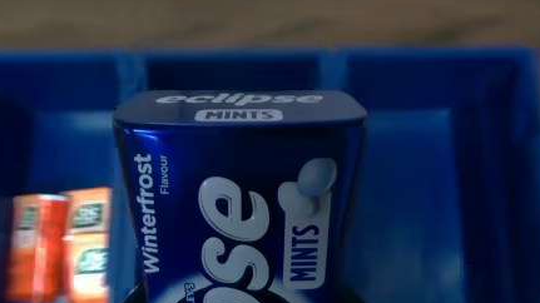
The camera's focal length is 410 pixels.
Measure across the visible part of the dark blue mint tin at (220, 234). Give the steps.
Real size ≈ 3.2 cm
Edges: (135, 234), (345, 234)
Apparent size = 345 - 135 = 210 px
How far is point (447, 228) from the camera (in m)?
0.262
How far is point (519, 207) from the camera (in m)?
0.205
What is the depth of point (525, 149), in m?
0.201
